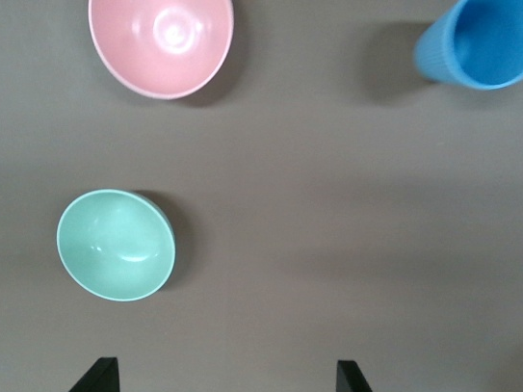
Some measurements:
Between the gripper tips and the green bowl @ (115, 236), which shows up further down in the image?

In the image, the gripper tips appear further down.

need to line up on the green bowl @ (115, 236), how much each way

16.2 cm left and 2.0 cm up should do it.

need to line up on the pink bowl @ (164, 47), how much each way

8.4 cm left and 22.9 cm up should do it.

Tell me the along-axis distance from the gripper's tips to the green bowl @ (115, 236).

30.7 cm ahead.

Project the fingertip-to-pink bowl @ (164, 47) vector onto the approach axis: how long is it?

Something like 26.1 cm.

